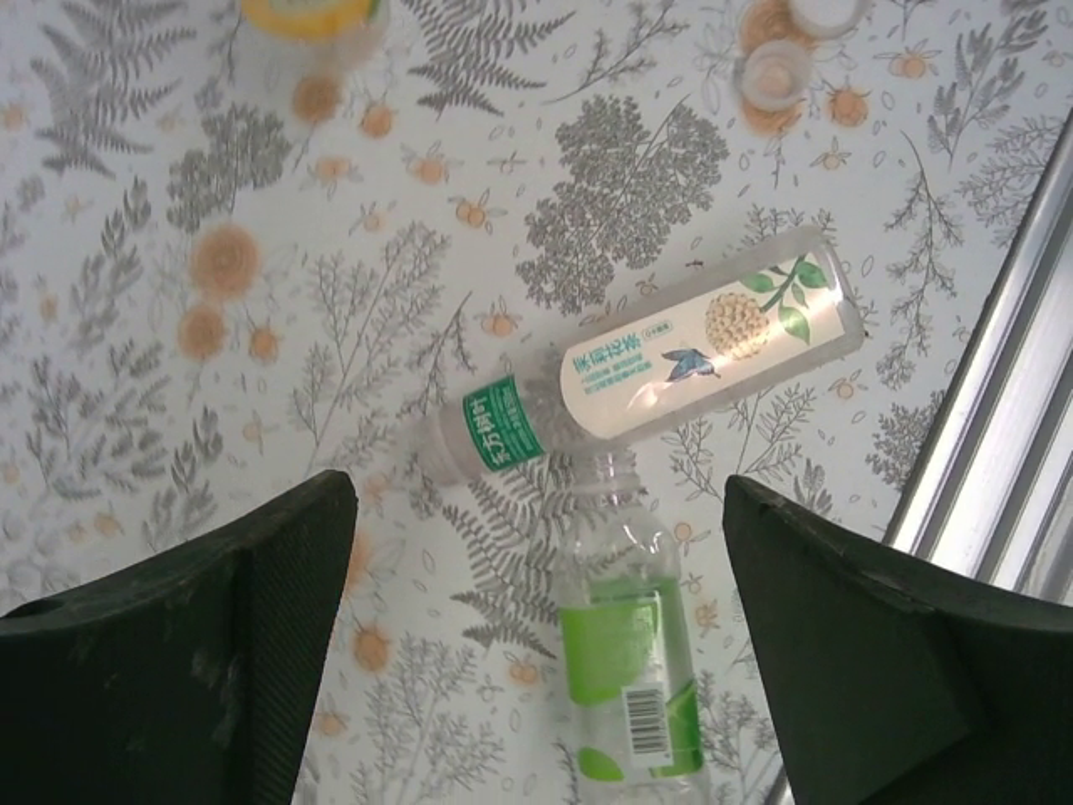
**Question:** Which of the bottle at 627,654 or the white cap at 777,74 sits with a smaller gap to the image's lower border?
**Answer:** The bottle

**Question:** If detections are sorted by top-left-origin y in descending order, which comes first, the bottle at 627,654 or the white cap at 777,74?
**Answer:** The bottle

